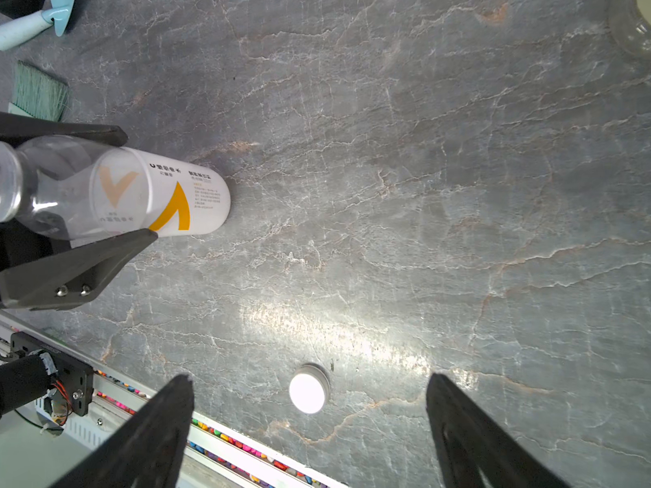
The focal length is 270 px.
Seen from the camera, the uncapped bottle at x=58, y=186 lies at a depth of 14 cm.
The depth of the spot at x=505, y=252 is 22 cm.
The distance between the camera and the spot at x=515, y=425 comes out to 23 cm.
From the lens, the spot at x=414, y=336 is about 25 cm away.
The spot at x=343, y=369 lies at roughly 27 cm from the camera.
The depth of the spot at x=451, y=446 is 9 cm.
Between the spot at x=538, y=37 and the spot at x=424, y=414, the one more in the foreground is the spot at x=538, y=37.
